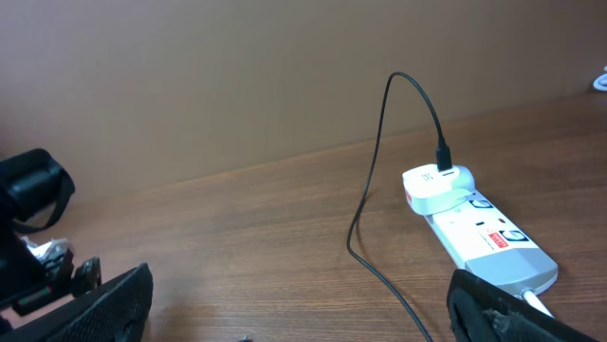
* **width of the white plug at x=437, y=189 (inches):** 2.7
